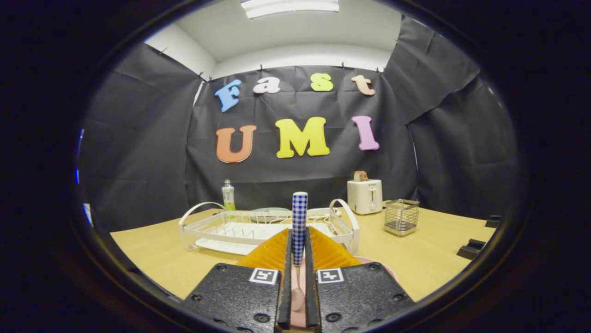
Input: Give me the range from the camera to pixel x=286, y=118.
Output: 974mm.
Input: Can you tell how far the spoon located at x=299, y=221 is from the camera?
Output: 126mm.
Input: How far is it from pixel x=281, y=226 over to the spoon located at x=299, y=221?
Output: 392mm.
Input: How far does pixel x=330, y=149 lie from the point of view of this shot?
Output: 952mm.
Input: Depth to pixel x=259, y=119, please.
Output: 973mm.
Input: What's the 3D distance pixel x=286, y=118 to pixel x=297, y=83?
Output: 405mm.
